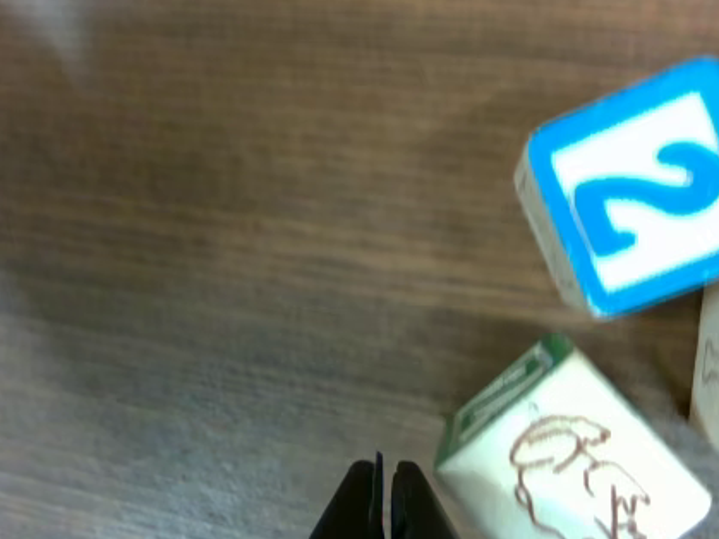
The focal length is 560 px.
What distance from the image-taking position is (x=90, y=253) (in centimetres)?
13.3

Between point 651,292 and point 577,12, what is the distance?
0.06m

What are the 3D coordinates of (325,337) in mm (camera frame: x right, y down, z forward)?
(-7, 15, 120)

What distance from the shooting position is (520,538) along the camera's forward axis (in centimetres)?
8.4

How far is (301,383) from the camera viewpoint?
121 mm

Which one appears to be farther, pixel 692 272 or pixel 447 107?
pixel 447 107

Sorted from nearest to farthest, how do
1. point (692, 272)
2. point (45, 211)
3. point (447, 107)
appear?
point (692, 272) < point (447, 107) < point (45, 211)

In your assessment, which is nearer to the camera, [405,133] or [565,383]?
[565,383]

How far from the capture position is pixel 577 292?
0.09 m

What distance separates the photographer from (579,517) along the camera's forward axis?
8.2 centimetres

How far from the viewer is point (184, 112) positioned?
127 mm

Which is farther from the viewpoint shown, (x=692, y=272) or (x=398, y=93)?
(x=398, y=93)

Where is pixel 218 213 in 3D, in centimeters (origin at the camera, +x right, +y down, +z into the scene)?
(-3.1, -1.2, 12.5)

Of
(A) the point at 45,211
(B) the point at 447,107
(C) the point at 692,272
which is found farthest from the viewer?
(A) the point at 45,211

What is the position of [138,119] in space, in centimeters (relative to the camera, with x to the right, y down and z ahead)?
(-5.0, -3.4, 13.0)

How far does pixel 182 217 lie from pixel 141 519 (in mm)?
71

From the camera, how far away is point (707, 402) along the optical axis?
94 millimetres

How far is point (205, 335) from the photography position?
0.414 ft

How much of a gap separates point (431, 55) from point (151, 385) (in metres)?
0.10

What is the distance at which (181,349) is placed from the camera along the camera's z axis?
12.8cm

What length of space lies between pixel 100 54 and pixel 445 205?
8.7 cm

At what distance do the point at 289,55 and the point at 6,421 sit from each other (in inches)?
4.36

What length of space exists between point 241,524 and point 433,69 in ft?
0.35
